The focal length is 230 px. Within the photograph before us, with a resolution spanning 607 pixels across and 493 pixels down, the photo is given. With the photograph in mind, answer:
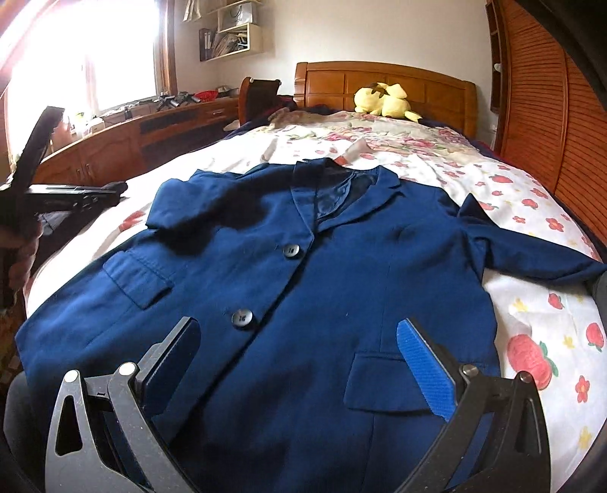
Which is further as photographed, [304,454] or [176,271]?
[176,271]

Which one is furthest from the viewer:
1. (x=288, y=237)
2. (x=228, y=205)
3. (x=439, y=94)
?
(x=439, y=94)

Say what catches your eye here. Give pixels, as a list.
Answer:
- bed (531, 212)

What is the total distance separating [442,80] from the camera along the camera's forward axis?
1056 millimetres

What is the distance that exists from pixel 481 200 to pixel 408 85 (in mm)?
1368

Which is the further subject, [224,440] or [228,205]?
[228,205]

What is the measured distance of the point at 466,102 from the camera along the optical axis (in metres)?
1.063

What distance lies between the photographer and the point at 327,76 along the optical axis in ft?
4.455

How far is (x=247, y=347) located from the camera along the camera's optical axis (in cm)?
15.6

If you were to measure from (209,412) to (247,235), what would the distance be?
0.672 ft

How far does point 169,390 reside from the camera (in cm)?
6.9

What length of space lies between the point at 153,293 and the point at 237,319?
0.095 metres

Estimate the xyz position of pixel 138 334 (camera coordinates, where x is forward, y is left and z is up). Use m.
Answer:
(0.150, 0.131, -0.066)

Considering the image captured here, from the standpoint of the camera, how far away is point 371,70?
1221 millimetres

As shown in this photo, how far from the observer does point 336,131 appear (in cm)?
98.4

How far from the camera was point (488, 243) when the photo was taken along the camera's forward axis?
0.228 meters

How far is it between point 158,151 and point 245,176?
41.61 inches

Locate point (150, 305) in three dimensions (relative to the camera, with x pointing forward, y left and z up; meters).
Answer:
(0.180, 0.136, -0.048)
